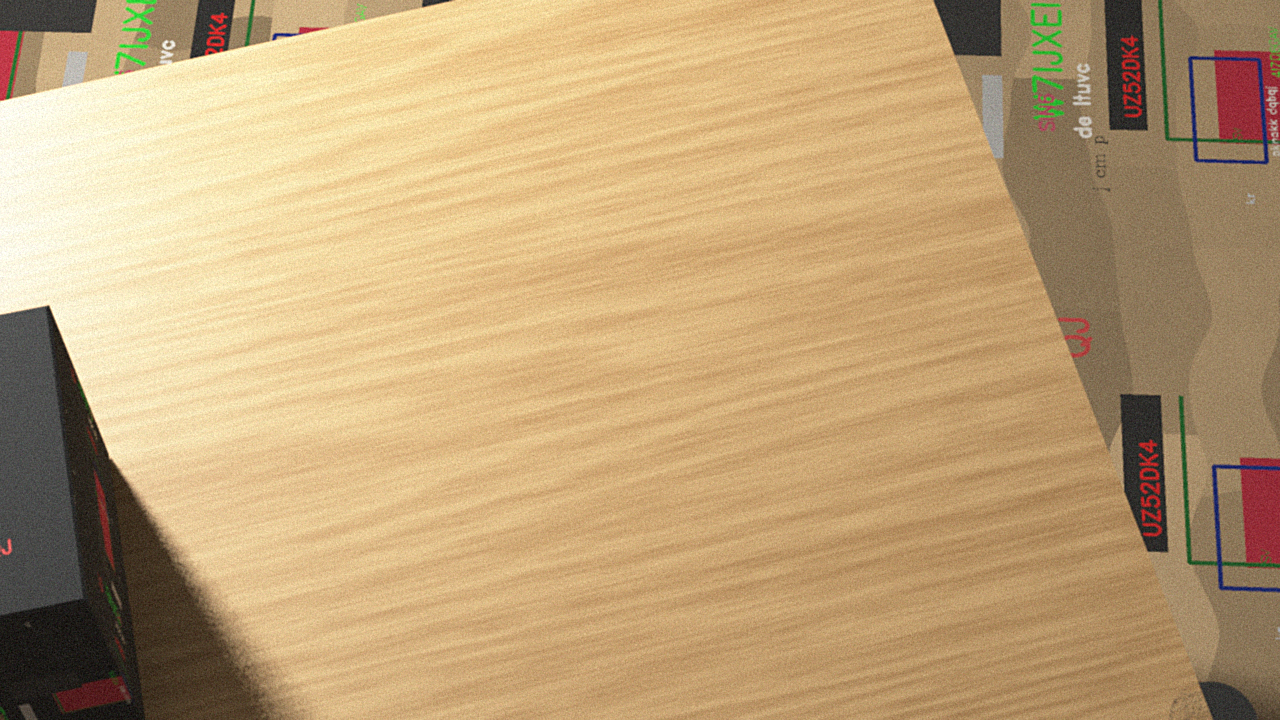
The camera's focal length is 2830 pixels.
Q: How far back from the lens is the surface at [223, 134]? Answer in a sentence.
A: In this image, the depth of the surface at [223, 134] is roughly 759 mm.
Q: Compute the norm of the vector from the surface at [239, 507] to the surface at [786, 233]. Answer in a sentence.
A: Between the surface at [239, 507] and the surface at [786, 233], the distance is 159 mm.
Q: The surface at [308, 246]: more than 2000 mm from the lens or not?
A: no
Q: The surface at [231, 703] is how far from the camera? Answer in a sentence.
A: Looking through the camera, the surface at [231, 703] is about 677 mm away.
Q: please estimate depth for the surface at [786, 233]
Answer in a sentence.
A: The camera depth at the surface at [786, 233] is 740 mm.
